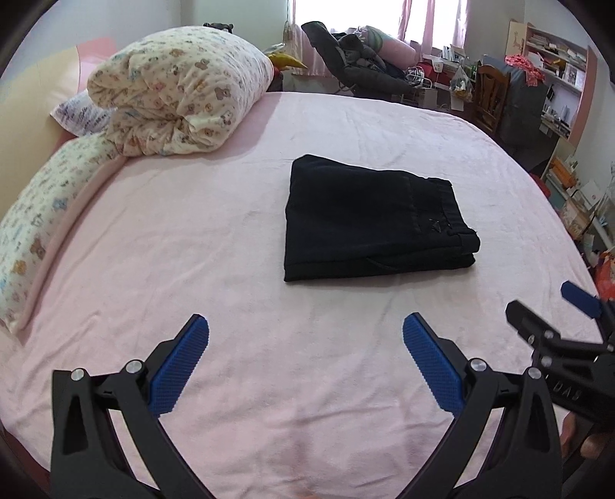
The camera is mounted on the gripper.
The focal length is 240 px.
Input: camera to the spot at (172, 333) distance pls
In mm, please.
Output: 251 mm
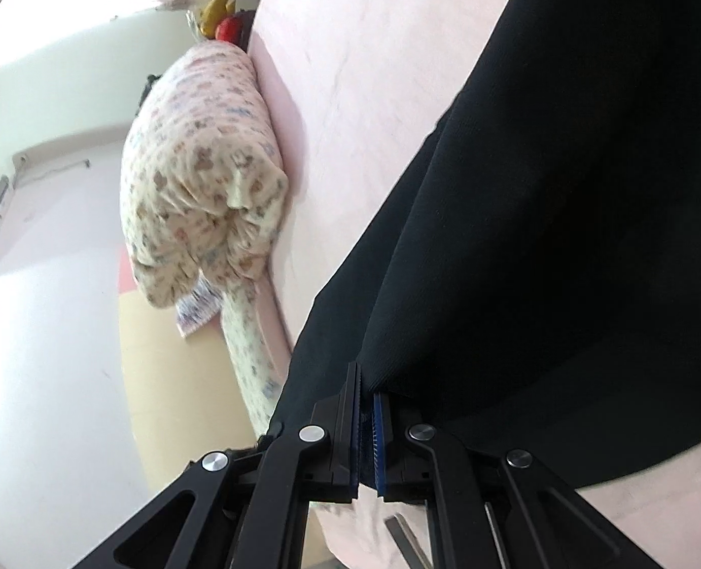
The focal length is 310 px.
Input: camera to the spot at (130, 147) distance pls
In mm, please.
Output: 564 mm
